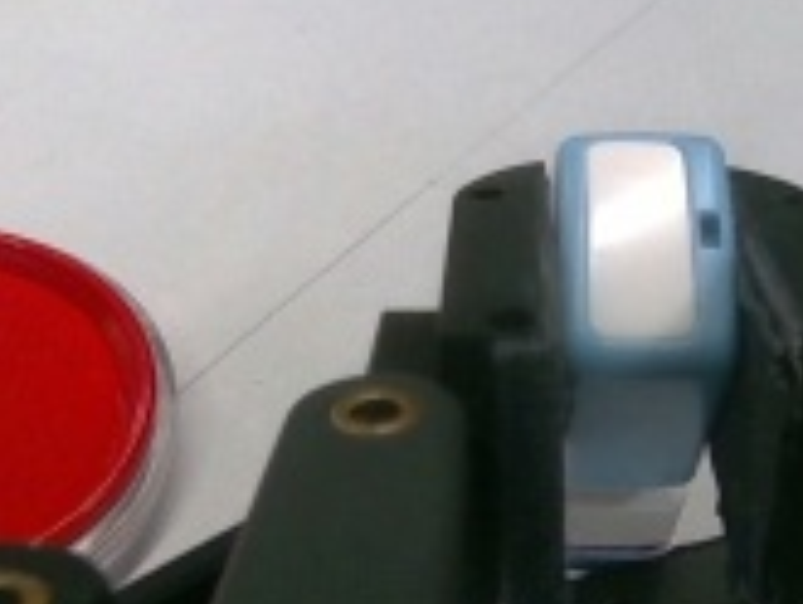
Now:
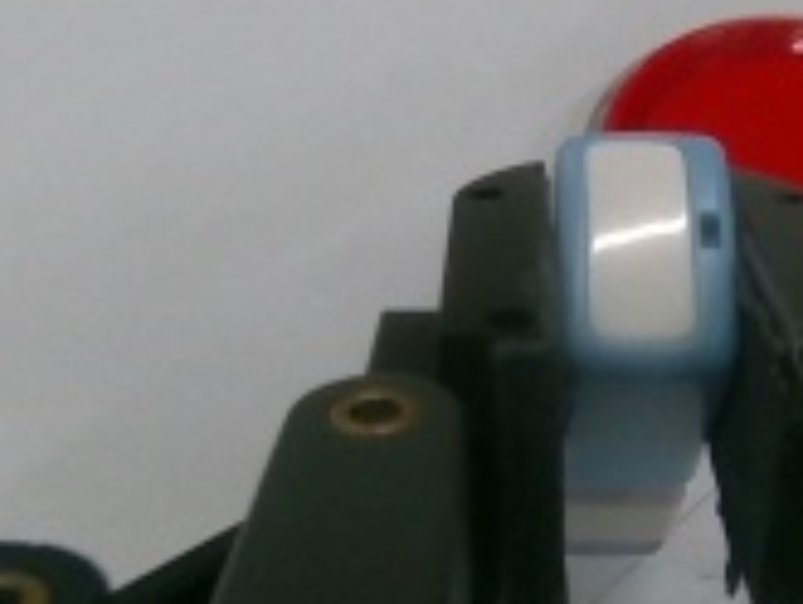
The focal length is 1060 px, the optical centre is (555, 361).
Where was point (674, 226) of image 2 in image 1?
moved
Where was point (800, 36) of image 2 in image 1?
out of view
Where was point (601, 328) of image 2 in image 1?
moved
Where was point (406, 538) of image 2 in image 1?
on the gripper
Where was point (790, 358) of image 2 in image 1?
on the gripper
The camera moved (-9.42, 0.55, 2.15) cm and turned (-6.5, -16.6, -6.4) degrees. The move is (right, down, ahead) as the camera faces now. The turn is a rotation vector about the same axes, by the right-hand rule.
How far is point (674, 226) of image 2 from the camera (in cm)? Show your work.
In image 1: it moved, so can't triangulate
Depth by eye ≈ 10.1 cm
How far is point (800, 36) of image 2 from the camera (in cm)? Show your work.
In image 1: out of view, so can't triangulate
Depth by eye ≈ 19.0 cm
